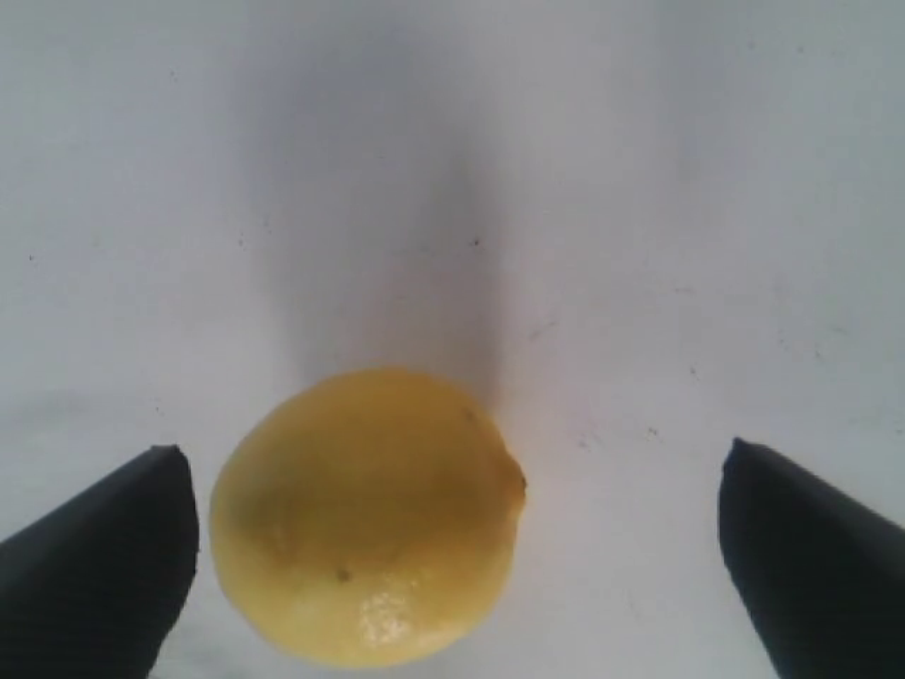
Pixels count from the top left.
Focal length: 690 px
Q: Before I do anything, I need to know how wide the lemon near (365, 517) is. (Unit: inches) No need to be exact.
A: 2 inches.
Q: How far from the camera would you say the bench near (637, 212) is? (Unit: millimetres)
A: 158 millimetres.
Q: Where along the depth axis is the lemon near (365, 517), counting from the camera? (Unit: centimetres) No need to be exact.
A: 12 centimetres.
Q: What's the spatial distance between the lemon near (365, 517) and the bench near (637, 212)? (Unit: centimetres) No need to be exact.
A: 9 centimetres.
